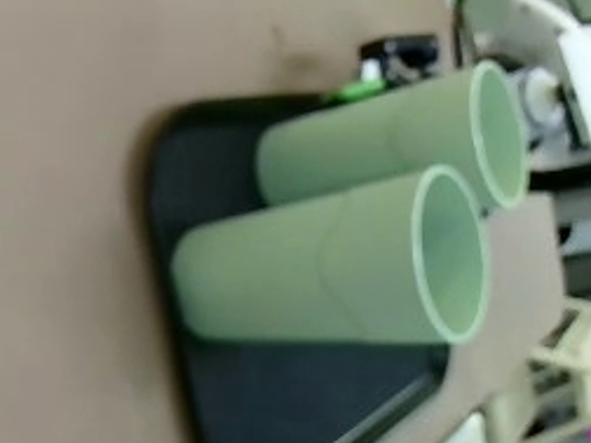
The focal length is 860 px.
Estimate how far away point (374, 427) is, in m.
0.645
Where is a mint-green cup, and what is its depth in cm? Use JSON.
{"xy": [378, 263], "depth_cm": 39.0}
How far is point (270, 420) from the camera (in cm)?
54.0
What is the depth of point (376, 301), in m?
0.397
